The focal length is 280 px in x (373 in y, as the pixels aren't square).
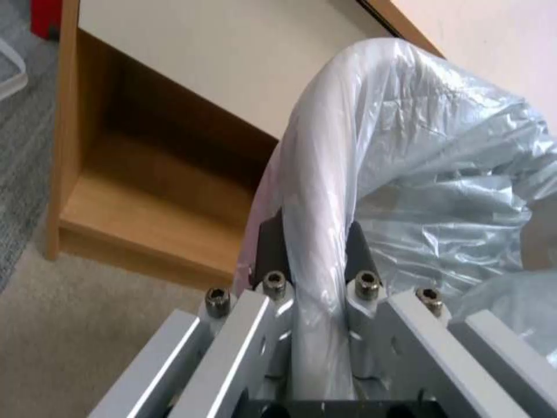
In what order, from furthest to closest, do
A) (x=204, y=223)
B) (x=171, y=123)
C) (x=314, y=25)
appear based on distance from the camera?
1. (x=171, y=123)
2. (x=204, y=223)
3. (x=314, y=25)

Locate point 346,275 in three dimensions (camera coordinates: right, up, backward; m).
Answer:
(0.024, -0.018, -0.102)

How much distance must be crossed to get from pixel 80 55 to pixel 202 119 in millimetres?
352

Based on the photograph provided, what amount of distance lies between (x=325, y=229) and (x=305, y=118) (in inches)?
1.53

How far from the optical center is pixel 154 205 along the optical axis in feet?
1.571

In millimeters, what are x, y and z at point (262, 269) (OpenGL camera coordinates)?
(-6, -17, -105)

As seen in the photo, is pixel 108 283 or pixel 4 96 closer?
pixel 108 283

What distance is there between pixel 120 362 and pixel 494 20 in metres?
0.942

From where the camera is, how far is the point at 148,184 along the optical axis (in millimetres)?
497

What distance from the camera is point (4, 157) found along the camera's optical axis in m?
0.469

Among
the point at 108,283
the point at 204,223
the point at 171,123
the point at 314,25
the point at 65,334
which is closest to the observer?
the point at 314,25

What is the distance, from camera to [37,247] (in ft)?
1.367

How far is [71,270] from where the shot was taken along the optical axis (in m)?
0.422

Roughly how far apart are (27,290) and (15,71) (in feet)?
1.346

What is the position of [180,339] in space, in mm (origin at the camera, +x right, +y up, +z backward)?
(-27, -27, -77)

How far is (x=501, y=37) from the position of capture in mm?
702

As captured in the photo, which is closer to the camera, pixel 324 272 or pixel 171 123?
pixel 324 272

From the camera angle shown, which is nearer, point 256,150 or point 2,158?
point 2,158

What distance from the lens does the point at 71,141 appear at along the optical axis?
0.350 meters

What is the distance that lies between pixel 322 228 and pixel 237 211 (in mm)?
496

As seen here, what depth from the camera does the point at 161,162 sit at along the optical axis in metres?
0.547

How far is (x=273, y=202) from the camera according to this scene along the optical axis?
138 mm

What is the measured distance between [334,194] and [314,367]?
0.150ft
